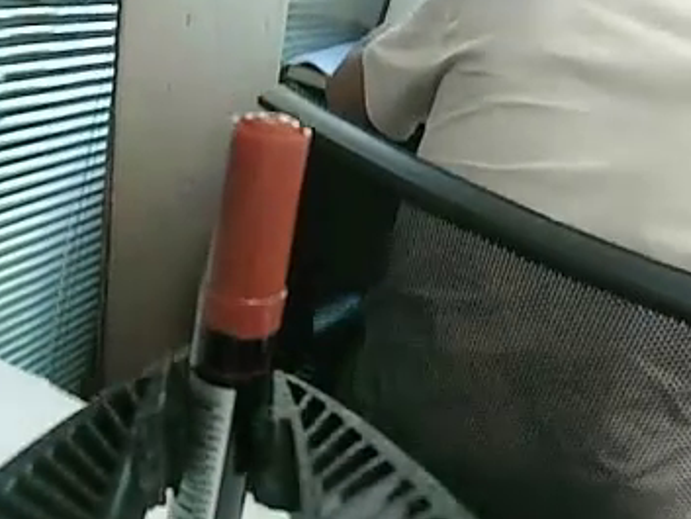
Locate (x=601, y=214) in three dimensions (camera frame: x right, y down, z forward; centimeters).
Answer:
(18.3, -3.2, 65.9)

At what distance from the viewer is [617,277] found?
0.55 metres

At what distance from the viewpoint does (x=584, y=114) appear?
668mm

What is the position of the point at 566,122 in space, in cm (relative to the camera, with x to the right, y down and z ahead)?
(16.2, -10.1, 67.1)

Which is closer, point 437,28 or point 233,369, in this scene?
point 233,369

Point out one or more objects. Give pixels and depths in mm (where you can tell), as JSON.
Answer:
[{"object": "pen", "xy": [251, 275], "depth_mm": 125}, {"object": "mesh chair", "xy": [551, 373]}, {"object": "seated person", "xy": [629, 77], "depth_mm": 658}]

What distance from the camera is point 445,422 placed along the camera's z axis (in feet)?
2.29

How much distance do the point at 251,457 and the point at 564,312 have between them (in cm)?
50.4

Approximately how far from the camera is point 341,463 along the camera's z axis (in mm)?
109

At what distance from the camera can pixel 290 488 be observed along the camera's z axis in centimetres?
11.6

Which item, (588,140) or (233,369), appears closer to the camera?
(233,369)

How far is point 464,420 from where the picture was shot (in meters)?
0.69

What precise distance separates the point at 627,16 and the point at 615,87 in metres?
0.05

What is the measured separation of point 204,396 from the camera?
0.13m

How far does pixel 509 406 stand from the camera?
658 millimetres

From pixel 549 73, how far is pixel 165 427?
1.984ft

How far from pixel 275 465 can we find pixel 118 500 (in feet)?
0.08
